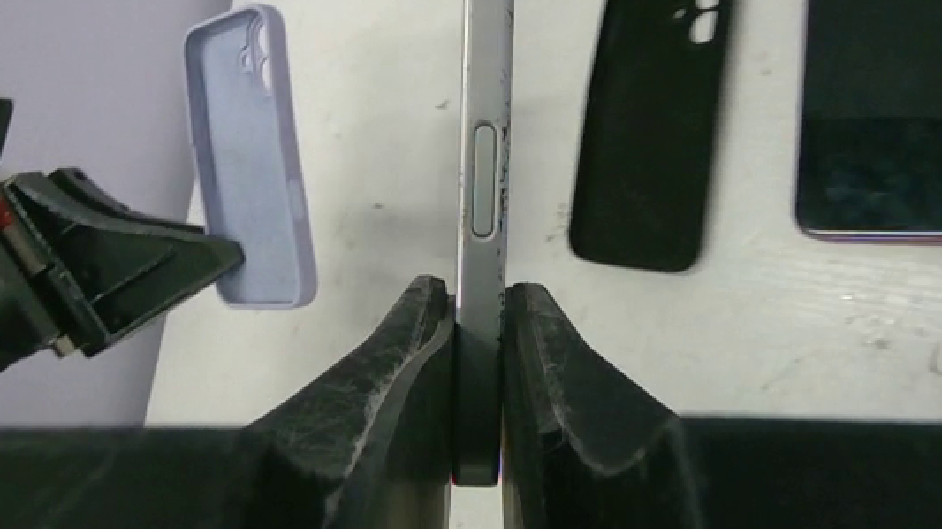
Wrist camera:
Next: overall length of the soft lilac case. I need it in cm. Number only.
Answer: 15.1
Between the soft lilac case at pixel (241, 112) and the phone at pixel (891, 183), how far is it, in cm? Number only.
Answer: 30.2
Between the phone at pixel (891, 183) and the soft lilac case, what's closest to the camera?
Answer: phone
